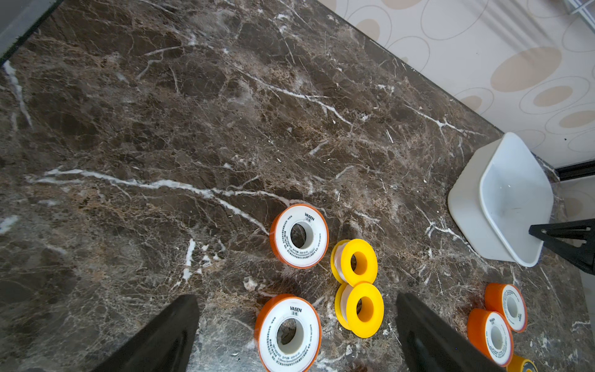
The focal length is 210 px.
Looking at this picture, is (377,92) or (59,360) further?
(377,92)

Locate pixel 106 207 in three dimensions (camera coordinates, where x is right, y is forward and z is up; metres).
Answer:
(-0.188, 0.208, -0.021)

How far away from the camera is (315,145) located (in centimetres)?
32.0

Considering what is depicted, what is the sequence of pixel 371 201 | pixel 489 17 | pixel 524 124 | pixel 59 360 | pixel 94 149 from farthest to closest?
1. pixel 524 124
2. pixel 489 17
3. pixel 371 201
4. pixel 94 149
5. pixel 59 360

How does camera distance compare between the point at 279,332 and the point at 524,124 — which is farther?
the point at 524,124

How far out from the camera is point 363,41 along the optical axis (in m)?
0.424

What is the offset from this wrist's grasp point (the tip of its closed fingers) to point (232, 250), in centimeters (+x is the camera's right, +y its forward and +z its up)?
(-7.3, 14.7, -2.0)

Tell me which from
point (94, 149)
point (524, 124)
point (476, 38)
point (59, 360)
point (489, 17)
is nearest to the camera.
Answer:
point (59, 360)

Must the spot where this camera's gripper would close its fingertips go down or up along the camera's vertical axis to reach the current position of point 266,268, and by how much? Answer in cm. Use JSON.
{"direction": "down", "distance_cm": 4.3}

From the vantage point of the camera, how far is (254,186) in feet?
0.886

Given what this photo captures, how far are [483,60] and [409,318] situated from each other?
2.001ft

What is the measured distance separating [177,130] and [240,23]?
195 millimetres

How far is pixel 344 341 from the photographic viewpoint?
0.874 feet

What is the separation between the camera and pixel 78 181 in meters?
0.205

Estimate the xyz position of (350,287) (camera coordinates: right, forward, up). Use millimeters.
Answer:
(70, 265, -120)

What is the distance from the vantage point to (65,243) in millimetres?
191

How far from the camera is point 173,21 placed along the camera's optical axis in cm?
28.2

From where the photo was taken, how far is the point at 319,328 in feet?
0.776

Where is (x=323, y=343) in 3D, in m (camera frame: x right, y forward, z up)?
(0.034, 0.257, -0.182)

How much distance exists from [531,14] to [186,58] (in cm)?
60.4

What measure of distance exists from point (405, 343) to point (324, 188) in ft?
0.747

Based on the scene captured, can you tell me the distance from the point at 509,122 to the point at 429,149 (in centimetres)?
36.0

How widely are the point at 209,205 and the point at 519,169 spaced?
0.620 metres

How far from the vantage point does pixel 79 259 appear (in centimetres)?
19.2

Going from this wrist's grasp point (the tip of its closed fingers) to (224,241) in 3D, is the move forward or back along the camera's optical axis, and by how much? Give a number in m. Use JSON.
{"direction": "forward", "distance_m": 0.146}

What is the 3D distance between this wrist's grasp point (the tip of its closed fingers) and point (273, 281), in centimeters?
17.0

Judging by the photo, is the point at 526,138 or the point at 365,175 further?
the point at 526,138
